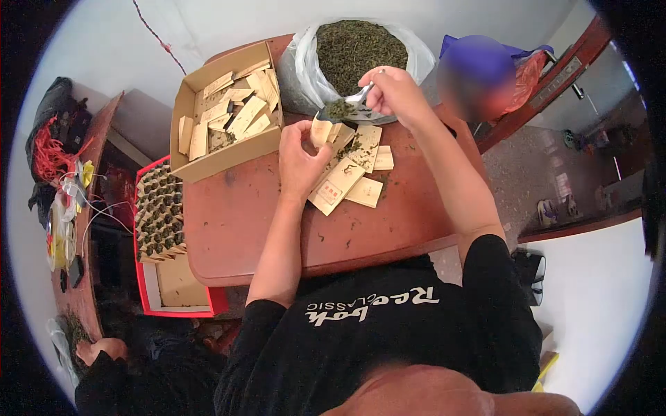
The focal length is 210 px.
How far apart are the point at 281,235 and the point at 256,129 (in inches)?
9.76

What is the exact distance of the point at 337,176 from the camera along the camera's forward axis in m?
0.400

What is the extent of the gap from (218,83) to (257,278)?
0.542m

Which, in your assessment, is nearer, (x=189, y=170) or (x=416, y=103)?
(x=416, y=103)

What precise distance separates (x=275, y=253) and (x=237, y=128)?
12.41 inches

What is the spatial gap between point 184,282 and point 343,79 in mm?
771

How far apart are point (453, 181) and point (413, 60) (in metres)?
0.270

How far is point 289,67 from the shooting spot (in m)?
0.400

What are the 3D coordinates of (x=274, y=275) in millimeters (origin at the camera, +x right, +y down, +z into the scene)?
(-100, 117, 343)

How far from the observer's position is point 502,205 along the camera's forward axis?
1.219 meters

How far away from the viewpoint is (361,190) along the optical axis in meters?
0.411

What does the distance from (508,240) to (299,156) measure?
1635mm

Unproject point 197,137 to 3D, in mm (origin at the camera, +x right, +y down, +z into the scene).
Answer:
(-345, -178, 443)

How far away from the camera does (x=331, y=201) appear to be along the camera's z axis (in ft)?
1.287

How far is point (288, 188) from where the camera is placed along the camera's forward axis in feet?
1.134

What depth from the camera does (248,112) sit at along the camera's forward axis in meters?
0.448

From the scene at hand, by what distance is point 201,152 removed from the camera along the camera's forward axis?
43.2 cm

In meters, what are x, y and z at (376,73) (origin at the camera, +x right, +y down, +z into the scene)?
(0.066, -0.204, 0.276)

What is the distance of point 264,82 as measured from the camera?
460mm
